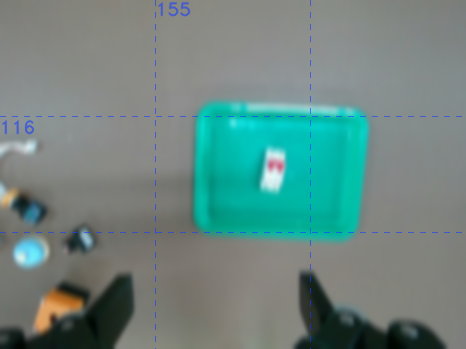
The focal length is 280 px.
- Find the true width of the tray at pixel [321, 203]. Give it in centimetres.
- 33.8 cm
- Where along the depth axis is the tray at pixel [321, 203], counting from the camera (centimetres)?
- 59.0 cm
